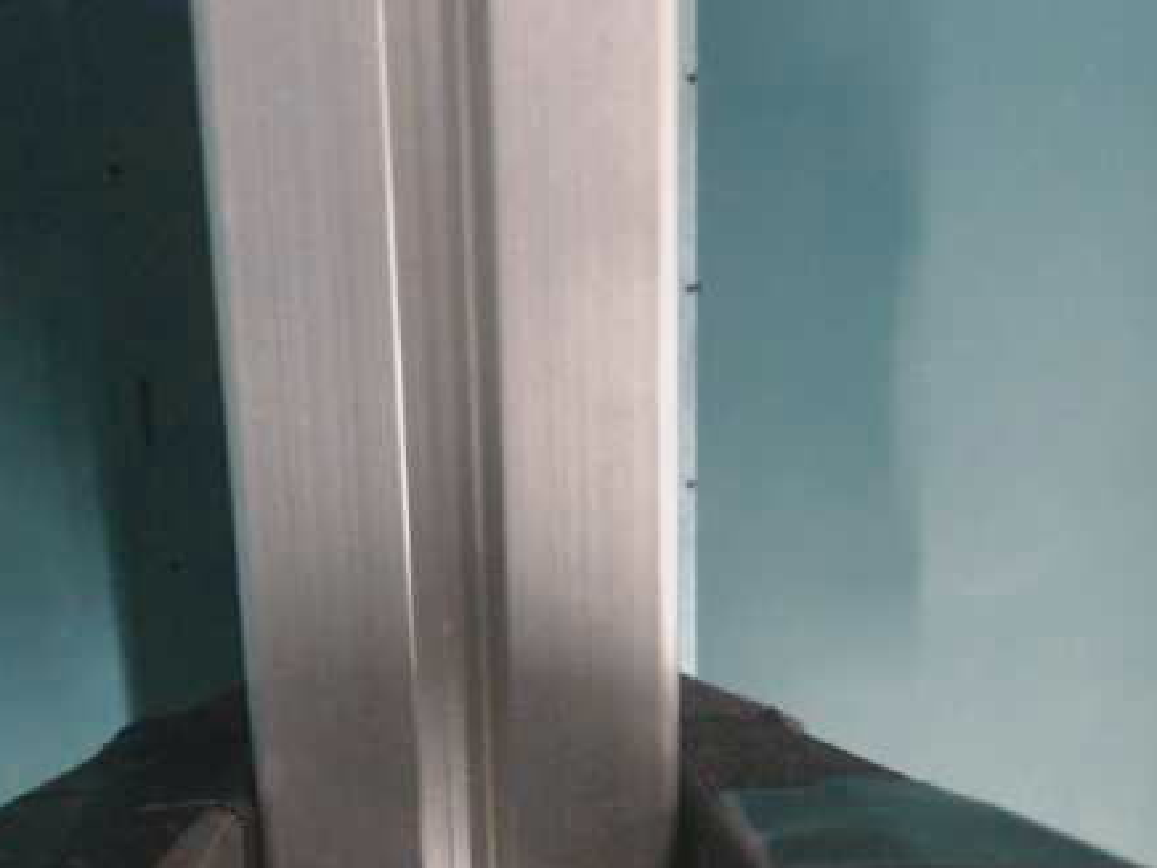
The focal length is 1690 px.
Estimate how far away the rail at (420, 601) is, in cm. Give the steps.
Real size ≈ 2.9 cm
Endpoints: (241, 604), (674, 599)
Size in pixels = √((674 − 241)² + (604 − 599)²) = 433 px
Depth = focal length × real size / size in pixels = 1690 × 2.9 / 433 = 11.3 cm
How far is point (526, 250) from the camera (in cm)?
10.8
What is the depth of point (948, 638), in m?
0.170
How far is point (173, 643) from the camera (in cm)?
17.3
